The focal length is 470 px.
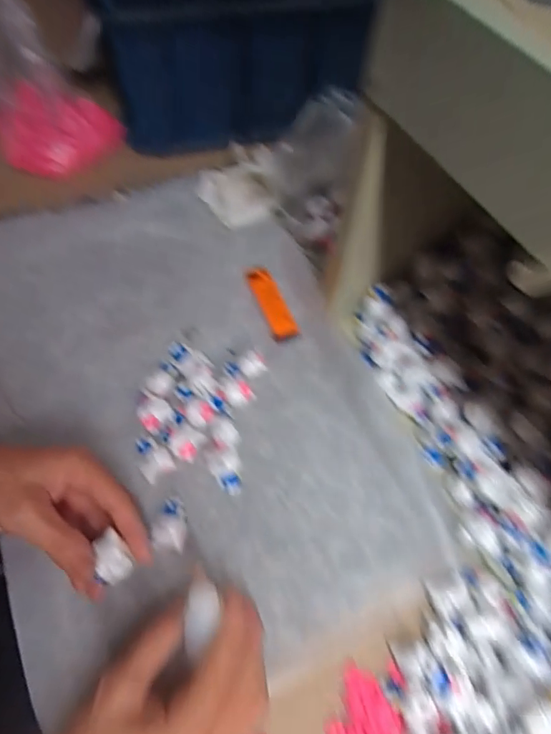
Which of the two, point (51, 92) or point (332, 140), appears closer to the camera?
point (332, 140)

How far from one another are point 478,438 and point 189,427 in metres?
0.220

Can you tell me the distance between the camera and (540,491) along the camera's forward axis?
0.321 metres

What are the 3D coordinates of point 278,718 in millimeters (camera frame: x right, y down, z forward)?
(2, 215, 287)

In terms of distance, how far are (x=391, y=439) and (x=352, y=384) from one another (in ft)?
0.183

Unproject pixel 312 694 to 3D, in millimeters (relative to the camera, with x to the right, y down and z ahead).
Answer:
(23, 206, 295)

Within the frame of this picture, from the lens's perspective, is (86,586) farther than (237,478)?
No

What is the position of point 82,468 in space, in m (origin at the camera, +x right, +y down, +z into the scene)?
(-0.122, 0.064, 0.297)

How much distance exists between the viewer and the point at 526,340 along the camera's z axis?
35.3 centimetres

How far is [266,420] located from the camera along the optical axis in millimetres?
391

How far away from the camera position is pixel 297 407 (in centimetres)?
40.2

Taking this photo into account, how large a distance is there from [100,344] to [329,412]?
0.682ft

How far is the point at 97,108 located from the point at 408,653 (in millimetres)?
580

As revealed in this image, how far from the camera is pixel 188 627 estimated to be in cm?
26.5

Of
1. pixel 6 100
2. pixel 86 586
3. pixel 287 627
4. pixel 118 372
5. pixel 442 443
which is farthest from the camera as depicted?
pixel 6 100

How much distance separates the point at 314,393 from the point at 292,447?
0.173ft

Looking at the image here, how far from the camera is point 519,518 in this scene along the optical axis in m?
0.317

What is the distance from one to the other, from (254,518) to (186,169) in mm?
394

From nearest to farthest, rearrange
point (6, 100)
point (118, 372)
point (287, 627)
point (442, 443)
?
point (287, 627)
point (442, 443)
point (118, 372)
point (6, 100)

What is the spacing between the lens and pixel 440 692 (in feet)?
0.902

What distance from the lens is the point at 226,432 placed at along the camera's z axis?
366 mm

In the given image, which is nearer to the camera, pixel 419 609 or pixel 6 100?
pixel 419 609

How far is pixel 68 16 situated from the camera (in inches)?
19.17
